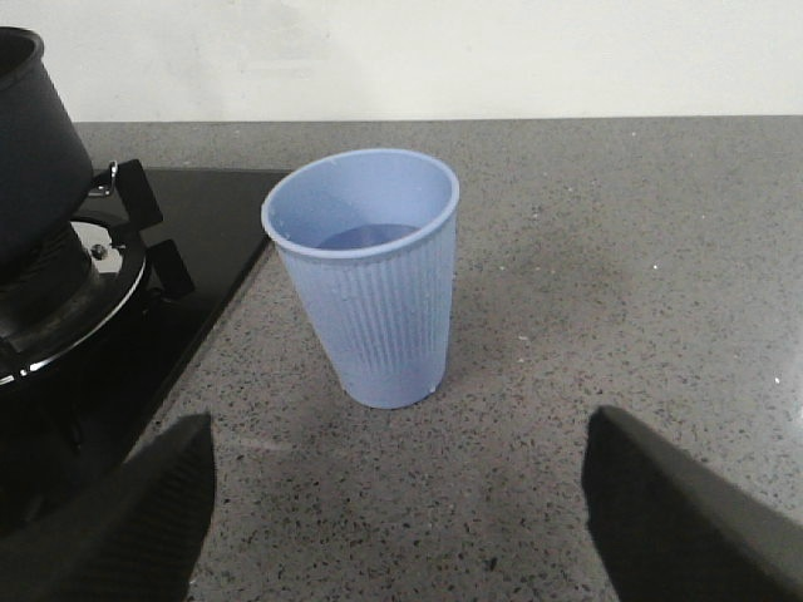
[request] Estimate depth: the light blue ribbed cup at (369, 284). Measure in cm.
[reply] 23.4 cm
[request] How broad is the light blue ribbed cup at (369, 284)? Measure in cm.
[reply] 7.0 cm
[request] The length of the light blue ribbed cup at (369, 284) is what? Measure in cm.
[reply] 11.9 cm
